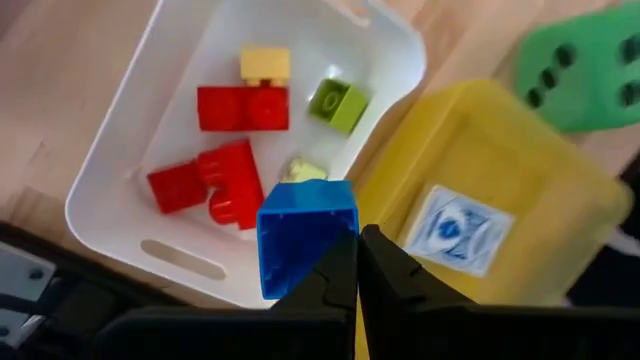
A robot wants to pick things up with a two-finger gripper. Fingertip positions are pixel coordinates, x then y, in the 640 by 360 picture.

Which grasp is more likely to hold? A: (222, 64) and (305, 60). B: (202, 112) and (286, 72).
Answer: A

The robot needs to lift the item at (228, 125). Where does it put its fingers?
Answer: [[246, 42], [257, 137]]

